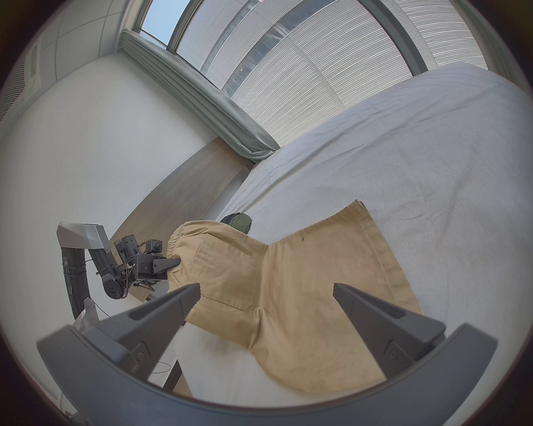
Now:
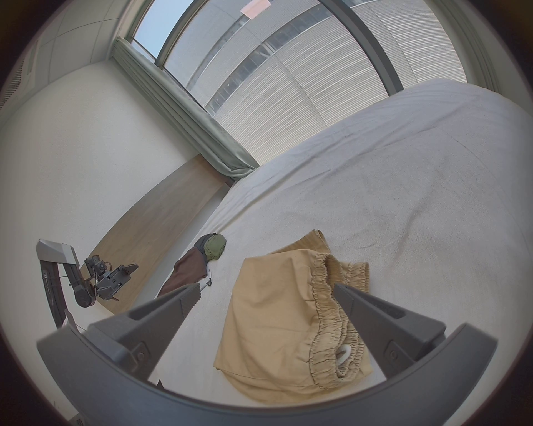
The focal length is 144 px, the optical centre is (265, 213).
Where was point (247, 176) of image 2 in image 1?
[269, 158]
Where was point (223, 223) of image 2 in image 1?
[246, 203]
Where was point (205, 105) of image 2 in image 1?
[221, 88]
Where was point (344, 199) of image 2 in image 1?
[383, 172]
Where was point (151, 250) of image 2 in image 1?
[172, 232]
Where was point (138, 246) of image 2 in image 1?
[160, 228]
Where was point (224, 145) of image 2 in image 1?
[244, 126]
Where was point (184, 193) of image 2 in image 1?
[204, 175]
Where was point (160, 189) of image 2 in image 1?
[181, 172]
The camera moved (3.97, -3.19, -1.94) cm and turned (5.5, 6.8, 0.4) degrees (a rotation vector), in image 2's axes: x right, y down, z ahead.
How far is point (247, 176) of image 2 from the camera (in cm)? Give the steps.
Same point in image 1: (269, 158)
Lens distortion: small
Corrected for the turn = (269, 158) rotated by (-5.5, -6.8, -0.4) degrees = (252, 173)
Shift in x = 252 − 247 = 5 px, too small to triangulate
Depth ≈ 130.0 cm
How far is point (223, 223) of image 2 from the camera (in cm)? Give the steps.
Same point in image 1: (246, 203)
Lens distortion: small
Corrected for the turn = (246, 203) rotated by (-5.5, -6.8, -0.4) degrees = (228, 217)
Shift in y = 217 − 223 = -6 px, too small to triangulate
Depth ≈ 74.3 cm
